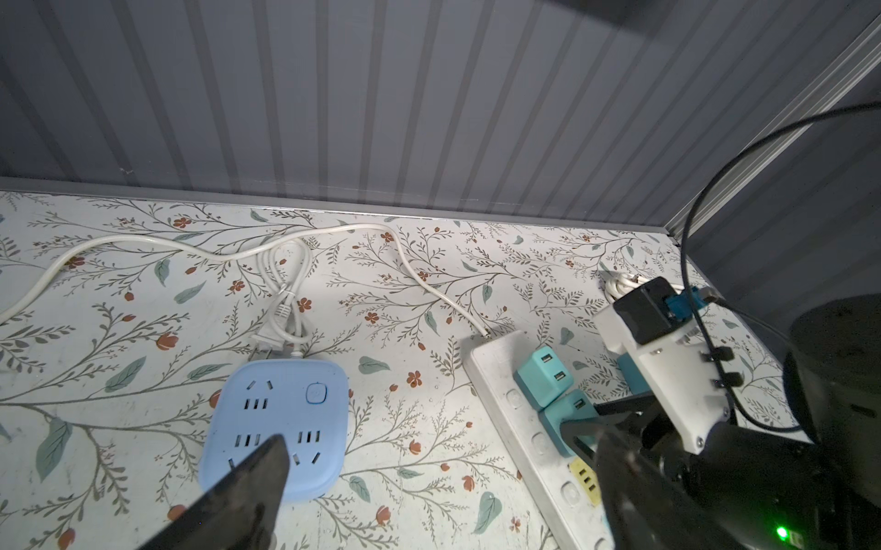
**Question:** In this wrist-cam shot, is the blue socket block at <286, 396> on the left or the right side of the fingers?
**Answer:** Left.

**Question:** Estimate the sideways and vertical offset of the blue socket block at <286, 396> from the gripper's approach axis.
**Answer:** Left 125 mm, down 109 mm.

